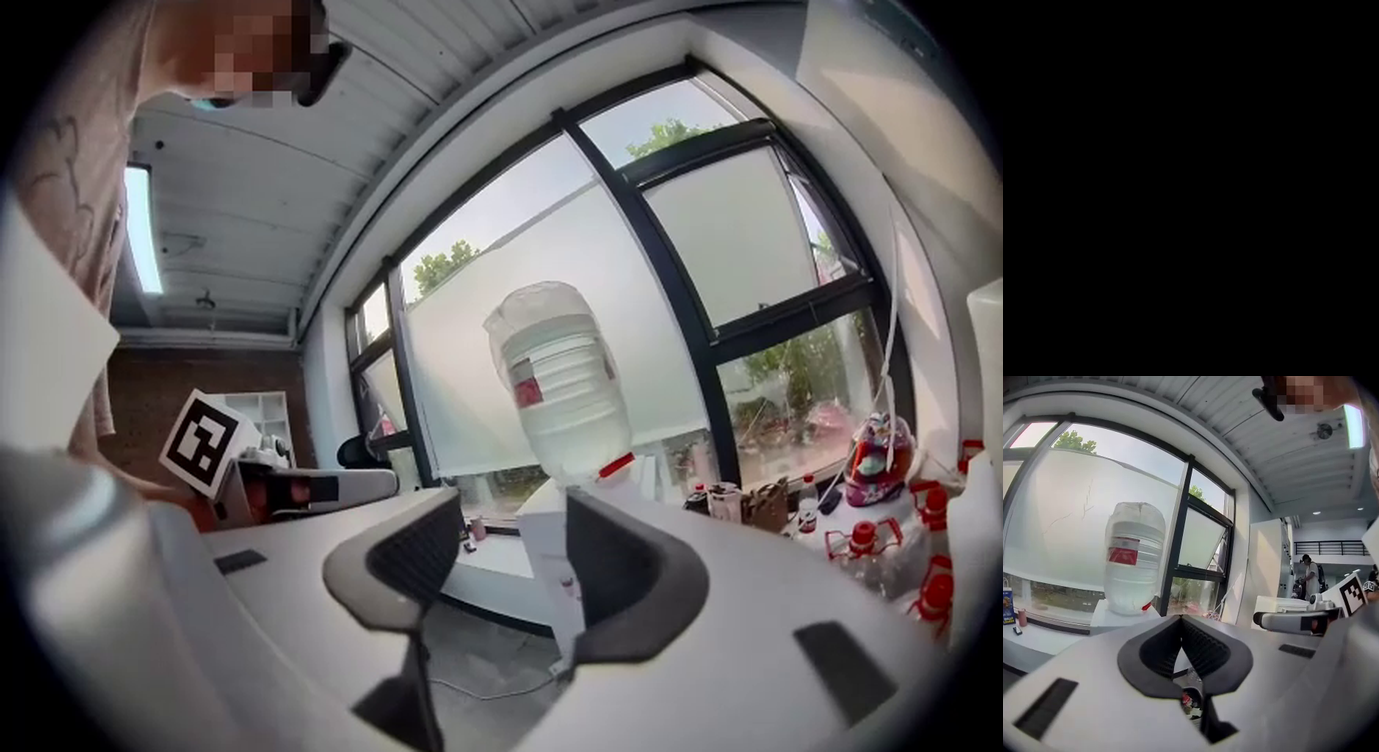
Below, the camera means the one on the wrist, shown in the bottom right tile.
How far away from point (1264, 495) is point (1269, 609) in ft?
7.321

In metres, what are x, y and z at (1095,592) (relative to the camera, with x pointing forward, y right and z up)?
(0.725, -0.798, -0.251)

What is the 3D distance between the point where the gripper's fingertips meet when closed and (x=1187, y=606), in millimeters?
1429

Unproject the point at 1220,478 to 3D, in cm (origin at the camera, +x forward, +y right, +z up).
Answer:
(150.5, 50.4, 136.9)

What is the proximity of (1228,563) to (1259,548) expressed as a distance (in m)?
0.458

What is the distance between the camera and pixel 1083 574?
2.140 ft

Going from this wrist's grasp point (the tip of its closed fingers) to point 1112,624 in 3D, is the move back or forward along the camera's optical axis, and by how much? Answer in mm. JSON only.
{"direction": "forward", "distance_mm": 193}

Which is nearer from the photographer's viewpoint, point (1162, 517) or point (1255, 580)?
point (1162, 517)

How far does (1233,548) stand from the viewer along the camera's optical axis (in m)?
1.583

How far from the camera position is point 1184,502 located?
3.555ft

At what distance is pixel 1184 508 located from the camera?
1086 mm

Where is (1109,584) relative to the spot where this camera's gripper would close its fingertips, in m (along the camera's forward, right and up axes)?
(0.245, -0.304, -0.028)

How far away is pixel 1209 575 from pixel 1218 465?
155.6cm

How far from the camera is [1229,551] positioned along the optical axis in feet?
5.225

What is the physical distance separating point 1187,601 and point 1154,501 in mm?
1249

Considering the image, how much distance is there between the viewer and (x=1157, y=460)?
0.946m

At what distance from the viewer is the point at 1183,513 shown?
108.5 cm

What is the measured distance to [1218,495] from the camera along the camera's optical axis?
5.284ft

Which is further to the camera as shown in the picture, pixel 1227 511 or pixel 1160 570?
pixel 1227 511

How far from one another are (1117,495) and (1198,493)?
1003mm

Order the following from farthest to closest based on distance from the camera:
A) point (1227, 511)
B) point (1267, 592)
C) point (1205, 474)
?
point (1227, 511)
point (1205, 474)
point (1267, 592)

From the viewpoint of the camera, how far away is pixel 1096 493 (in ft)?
2.145

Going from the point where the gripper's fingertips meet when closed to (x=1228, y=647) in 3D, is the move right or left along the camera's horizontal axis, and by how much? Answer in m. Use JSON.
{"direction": "right", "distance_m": 0.024}

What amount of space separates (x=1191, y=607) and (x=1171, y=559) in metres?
0.819

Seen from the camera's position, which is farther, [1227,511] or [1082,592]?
[1227,511]

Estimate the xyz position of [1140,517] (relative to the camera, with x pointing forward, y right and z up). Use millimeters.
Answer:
(369, -186, 175)

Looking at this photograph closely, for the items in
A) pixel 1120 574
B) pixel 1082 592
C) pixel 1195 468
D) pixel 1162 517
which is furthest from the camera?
pixel 1195 468
